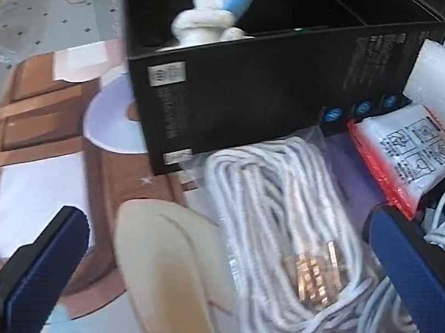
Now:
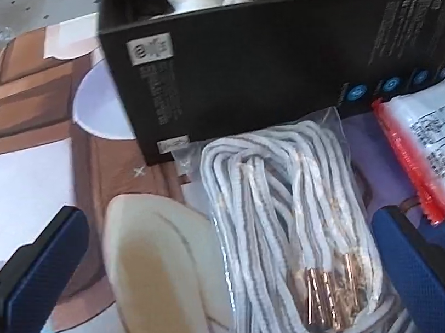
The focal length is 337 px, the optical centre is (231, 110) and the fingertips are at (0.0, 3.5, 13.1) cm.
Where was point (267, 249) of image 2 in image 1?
[264, 237]
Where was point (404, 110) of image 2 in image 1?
[374, 128]
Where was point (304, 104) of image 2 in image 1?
[290, 123]
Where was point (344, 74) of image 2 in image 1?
[323, 98]
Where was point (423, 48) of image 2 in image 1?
[391, 77]
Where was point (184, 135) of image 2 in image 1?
[188, 148]
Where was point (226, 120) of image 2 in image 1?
[223, 135]
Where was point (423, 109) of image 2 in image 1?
[391, 128]
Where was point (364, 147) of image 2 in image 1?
[340, 160]
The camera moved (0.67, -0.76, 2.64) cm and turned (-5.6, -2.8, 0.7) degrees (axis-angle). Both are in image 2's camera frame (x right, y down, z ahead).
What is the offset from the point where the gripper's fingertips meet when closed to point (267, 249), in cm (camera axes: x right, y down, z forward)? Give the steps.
In image 1: (264, 237)
Lens distortion: large, but it mostly cancels out here
Corrected for the turn = (264, 237) rotated by (5.6, 2.8, -0.7) degrees = (281, 201)
Disparity in y = 201 − 249 = -48 px
Pixels from centre = 201 − 110 = 91 px
Depth = (focal length × move down − pixels from centre × move ahead) ÷ disparity = (337 × (-0.76) − 91 × 2.64) ÷ (-48) = (-256.12 − 240.24) ÷ (-48) = -496.36 ÷ (-48) = 10.3 cm
Right of the camera ≈ 1.2 cm
Down from the camera ≈ 4.5 cm
Offset = (right, down, depth) − fingertips = (1.2, 4.5, 10.3) − (0.0, 3.5, 13.1) = (1.2, 1.0, -2.8) cm
Between the fingers? maybe
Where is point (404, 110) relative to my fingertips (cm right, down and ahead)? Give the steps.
In image 1: (374, 128)
Lens distortion: too large to triangulate
Depth by eye ≈ 14.0 cm
Right of the camera ≈ 8.0 cm
Down from the camera ≈ 0.0 cm
Offset = (right, down, depth) − fingertips = (8.0, 0.0, 14.0) − (0.0, 3.5, 13.1) = (8.0, -3.5, 0.9) cm
Between the fingers? no
